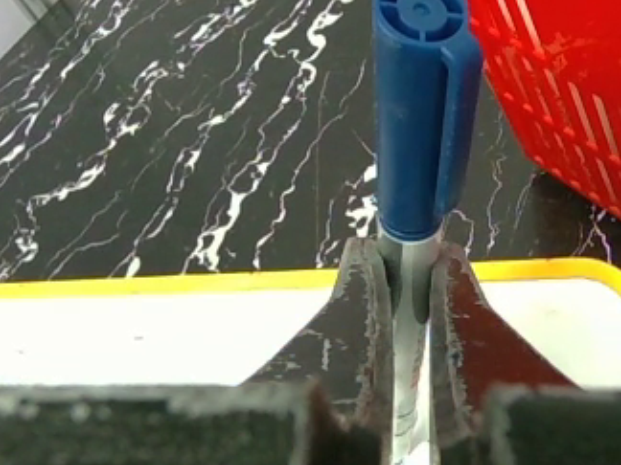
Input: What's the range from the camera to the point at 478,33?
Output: about 346 millimeters
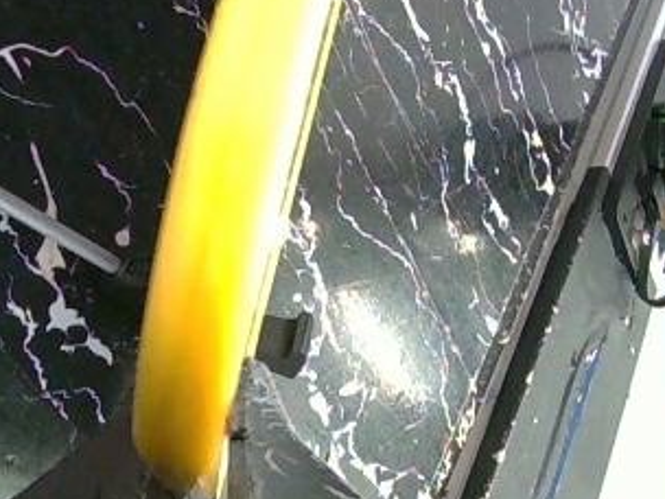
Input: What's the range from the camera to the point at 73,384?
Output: about 224 millimeters
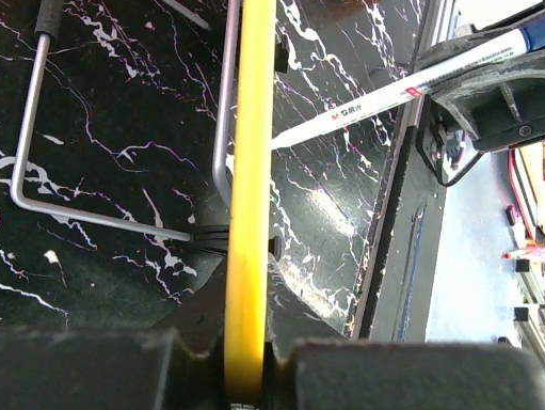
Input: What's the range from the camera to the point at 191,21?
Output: about 289 millimeters
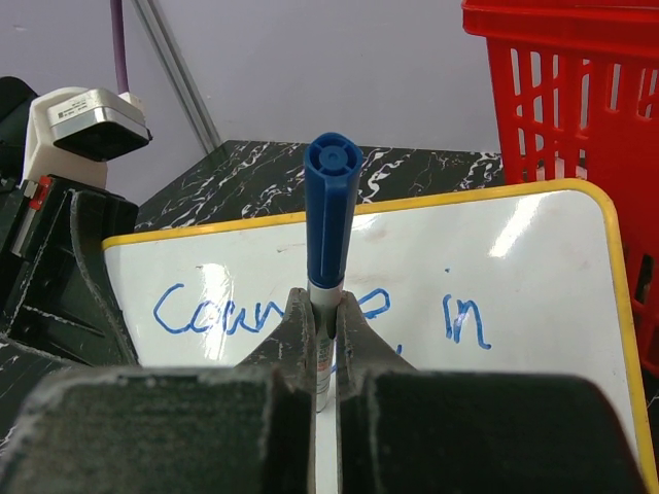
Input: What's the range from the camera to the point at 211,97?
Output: about 751 millimeters
